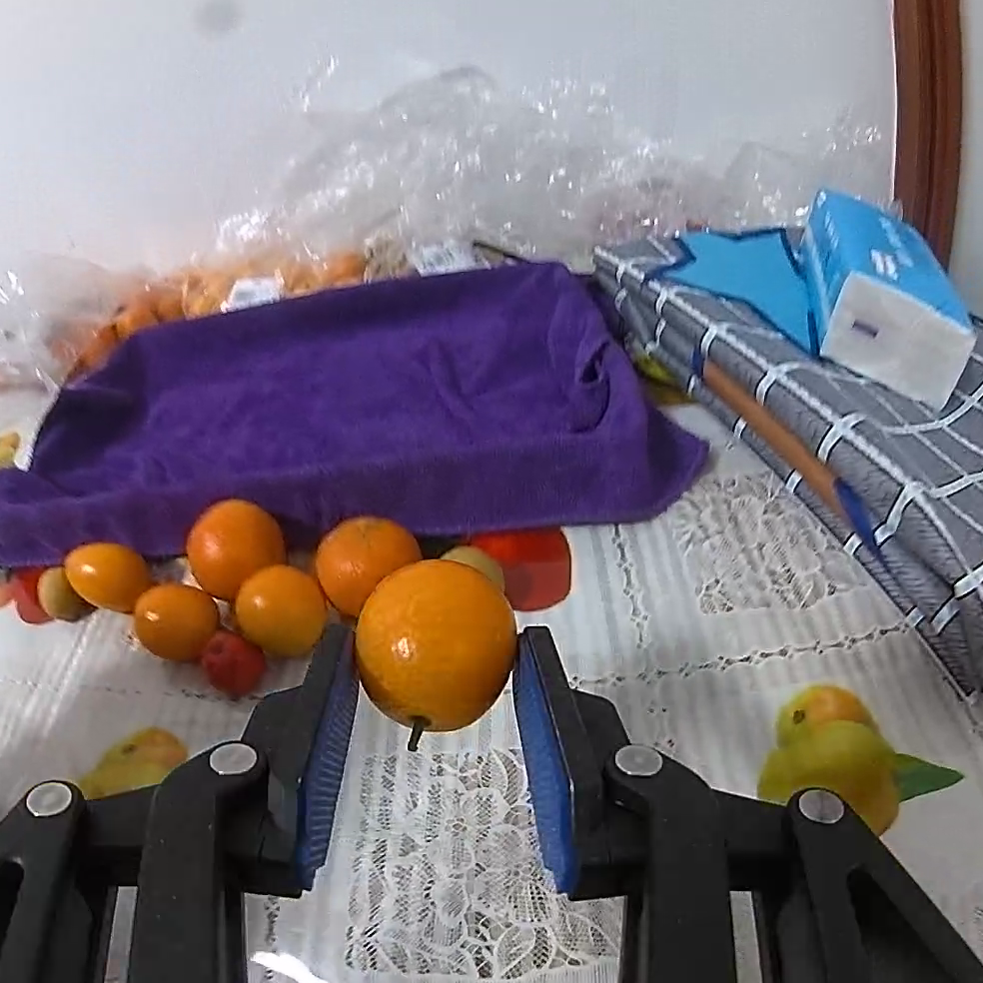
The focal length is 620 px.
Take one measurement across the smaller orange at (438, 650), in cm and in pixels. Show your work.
Real size ≈ 3.4 cm
Endpoints: (416, 562), (458, 729)
Apparent size = √((458 − 416)² + (729 − 562)²) = 172 px
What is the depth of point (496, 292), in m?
0.403
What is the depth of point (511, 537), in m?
0.261
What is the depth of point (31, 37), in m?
0.389
